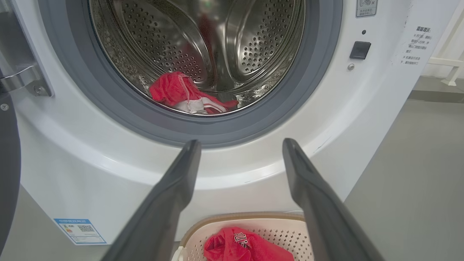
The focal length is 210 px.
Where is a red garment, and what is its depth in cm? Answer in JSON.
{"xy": [226, 253], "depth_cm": 39.7}
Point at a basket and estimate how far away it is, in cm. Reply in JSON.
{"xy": [281, 227], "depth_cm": 45.5}
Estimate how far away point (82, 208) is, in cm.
38.7
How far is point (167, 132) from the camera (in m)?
0.337
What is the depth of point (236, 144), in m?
0.354
